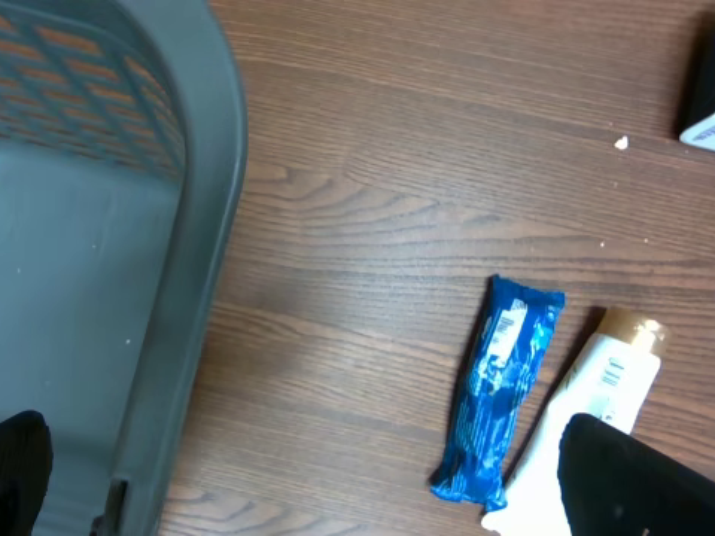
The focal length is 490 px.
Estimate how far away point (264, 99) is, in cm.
41.6
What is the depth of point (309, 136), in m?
0.415
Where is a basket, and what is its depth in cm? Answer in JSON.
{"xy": [33, 121], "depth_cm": 33.4}
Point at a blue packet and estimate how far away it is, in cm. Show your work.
Position in the image: (523, 310)
Opposite edges: (466, 501), (528, 288)
Apparent size = √((528 − 466)² + (501 − 288)²) = 222 px
True size ≈ 18.0 cm
Depth = focal length × true size / apparent size = 490 × 18.0 / 222 = 39.7 cm
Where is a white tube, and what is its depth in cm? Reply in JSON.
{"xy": [605, 386], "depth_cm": 37.3}
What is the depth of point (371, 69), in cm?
41.6
